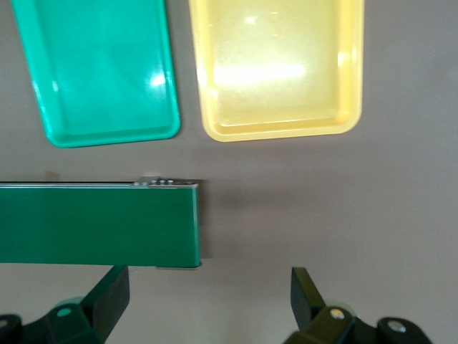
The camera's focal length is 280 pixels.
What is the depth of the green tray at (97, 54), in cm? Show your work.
Physical span ~ 25.0 cm
Edge pixels: (31, 74), (171, 61)
Span in the image = sqrt((171 - 31)**2 + (74 - 61)**2) = 141 px
Distance from the camera = focal length * physical span / span in the image = 280 * 25.0 / 141 = 49.6 cm
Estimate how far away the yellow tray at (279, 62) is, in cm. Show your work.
Physical span ~ 26.8 cm
Edge pixels: (197, 70), (361, 70)
Span in the image = 361 - 197 = 164 px
Distance from the camera = focal length * physical span / span in the image = 280 * 26.8 / 164 = 45.8 cm
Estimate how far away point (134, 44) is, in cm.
47.8
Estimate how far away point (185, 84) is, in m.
0.489
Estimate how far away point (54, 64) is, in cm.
49.6
